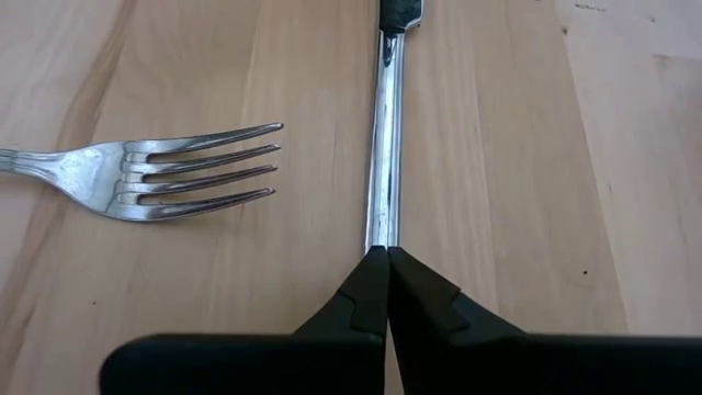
Tell me if pixel 261,235 is nearer to the camera than 0.18 meters.
A) Yes
B) No

A

Pixel 355,180 or pixel 582,58: which one is nearer the camera?
A) pixel 355,180
B) pixel 582,58

A

How far does the camera sit from pixel 278,305?
A) 0.031 meters
B) 0.100 meters
C) 0.056 meters
D) 0.180 meters

B

